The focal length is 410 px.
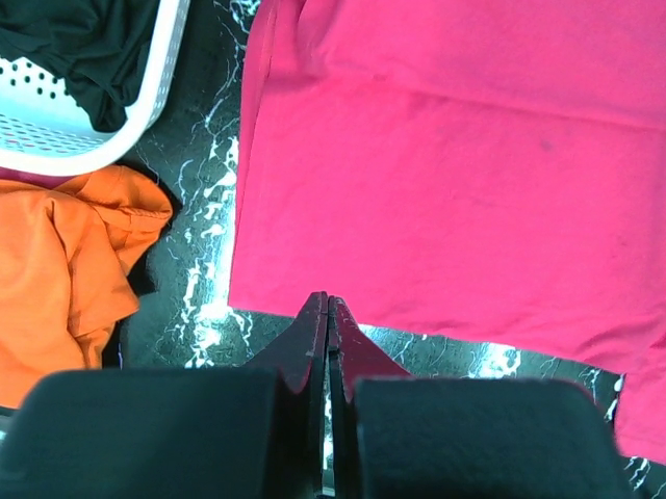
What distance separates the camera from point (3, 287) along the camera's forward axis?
1.024ft

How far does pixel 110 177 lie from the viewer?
0.323 metres

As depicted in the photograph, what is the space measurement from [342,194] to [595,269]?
0.246 metres

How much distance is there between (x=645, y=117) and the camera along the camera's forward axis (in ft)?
1.112

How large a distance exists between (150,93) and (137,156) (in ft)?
0.362

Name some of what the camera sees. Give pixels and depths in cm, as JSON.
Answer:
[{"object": "hot pink t-shirt", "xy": [438, 156], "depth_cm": 35.0}, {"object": "white basket", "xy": [62, 146], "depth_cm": 29.6}, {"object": "crumpled orange t-shirt", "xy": [62, 259], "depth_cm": 31.4}]

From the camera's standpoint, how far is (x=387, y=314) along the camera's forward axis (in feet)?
1.271

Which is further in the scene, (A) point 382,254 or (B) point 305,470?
(A) point 382,254

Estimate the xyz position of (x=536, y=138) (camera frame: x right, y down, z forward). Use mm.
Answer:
(173, -98, 345)

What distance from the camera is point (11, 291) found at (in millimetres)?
312

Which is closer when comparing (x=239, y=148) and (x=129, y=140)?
(x=129, y=140)

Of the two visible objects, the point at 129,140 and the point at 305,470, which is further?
the point at 129,140

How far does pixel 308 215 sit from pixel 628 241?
291 millimetres

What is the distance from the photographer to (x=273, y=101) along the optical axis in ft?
1.077

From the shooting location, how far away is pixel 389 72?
331mm

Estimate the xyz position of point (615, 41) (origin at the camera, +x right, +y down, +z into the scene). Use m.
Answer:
(0.229, -0.173, 0.327)

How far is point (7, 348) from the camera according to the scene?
34.5 cm

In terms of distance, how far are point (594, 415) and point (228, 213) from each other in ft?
1.168
